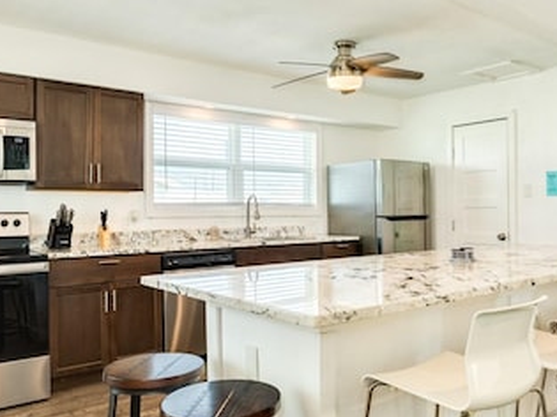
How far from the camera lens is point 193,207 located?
16.6 feet

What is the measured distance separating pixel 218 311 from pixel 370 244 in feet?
11.2

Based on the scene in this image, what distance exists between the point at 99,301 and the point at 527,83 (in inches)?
162

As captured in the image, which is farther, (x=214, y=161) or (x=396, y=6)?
(x=214, y=161)

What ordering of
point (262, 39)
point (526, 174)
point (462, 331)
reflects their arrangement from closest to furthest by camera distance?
1. point (462, 331)
2. point (262, 39)
3. point (526, 174)

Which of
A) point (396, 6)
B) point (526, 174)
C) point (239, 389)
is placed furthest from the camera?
point (526, 174)

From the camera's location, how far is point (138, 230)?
4699 mm

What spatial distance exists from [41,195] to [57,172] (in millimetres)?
308

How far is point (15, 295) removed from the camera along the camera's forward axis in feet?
11.7

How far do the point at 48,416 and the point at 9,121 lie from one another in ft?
6.34

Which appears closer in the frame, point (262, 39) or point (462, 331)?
point (462, 331)

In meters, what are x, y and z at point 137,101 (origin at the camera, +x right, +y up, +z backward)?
(-1.10, 0.84, -4.44)

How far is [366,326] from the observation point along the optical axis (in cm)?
189

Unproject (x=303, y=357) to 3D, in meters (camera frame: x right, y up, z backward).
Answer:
(0.09, -0.49, -1.80)

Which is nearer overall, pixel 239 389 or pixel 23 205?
pixel 239 389

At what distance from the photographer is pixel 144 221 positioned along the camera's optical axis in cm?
474

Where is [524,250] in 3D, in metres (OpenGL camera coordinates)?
(1.54, -0.26, -3.30)

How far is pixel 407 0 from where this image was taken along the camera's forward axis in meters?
3.32

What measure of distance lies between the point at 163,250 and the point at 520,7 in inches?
115

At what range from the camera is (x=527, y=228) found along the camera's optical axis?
497cm

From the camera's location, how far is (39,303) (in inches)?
143

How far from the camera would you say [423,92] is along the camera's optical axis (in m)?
5.79

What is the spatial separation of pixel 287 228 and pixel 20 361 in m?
2.80
